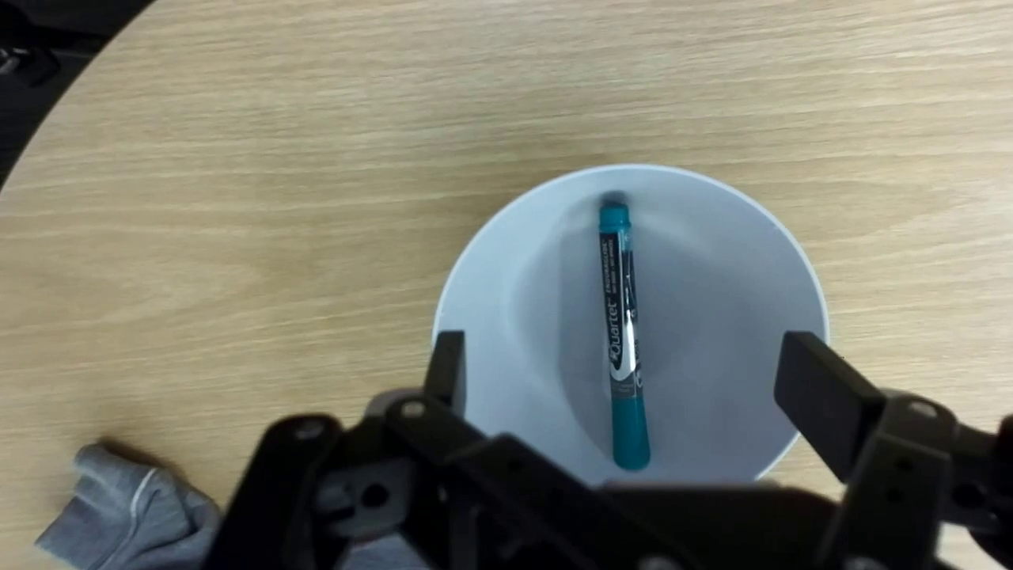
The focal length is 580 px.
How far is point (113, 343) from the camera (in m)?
0.330
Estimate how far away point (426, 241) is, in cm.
30.7
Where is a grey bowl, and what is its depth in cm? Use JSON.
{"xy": [721, 332], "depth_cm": 30.5}
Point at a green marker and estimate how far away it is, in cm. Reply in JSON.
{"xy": [622, 340], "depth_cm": 29.8}
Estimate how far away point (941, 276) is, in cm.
29.9
